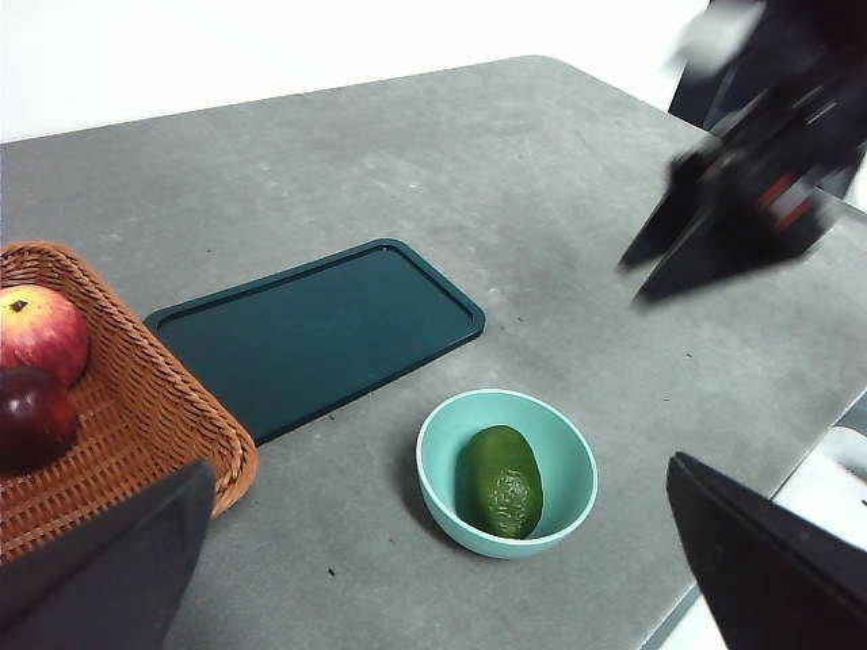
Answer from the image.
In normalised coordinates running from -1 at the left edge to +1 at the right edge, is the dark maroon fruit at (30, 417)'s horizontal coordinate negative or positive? Negative
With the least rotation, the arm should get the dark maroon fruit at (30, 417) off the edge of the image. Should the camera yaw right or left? Right
